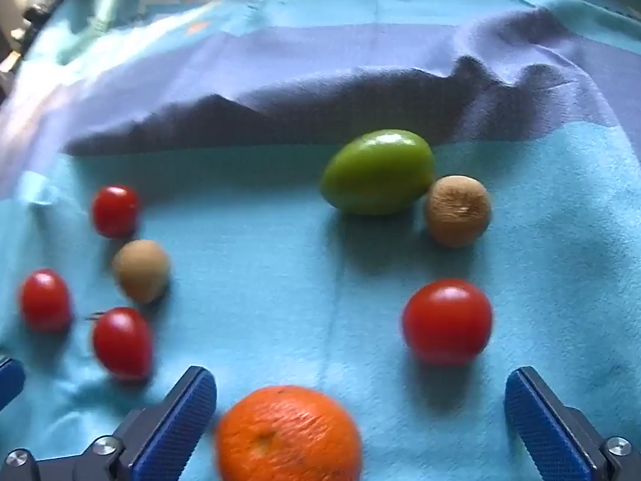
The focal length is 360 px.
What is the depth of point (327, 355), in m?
0.117
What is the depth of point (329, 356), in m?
0.117
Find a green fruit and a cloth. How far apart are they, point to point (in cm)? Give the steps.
Green fruit: pixel (380, 171), depth ≈ 12.1 cm
Cloth: pixel (246, 17), depth ≈ 23.7 cm
Offset across the image ≈ 19.9 cm
Depth offset = 23.7 - 12.1 = 11.6 cm
Total distance = √(offset across the image² + depth offset²) = √(19.9² + 11.6²) = 23.0 cm
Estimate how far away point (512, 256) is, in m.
0.122
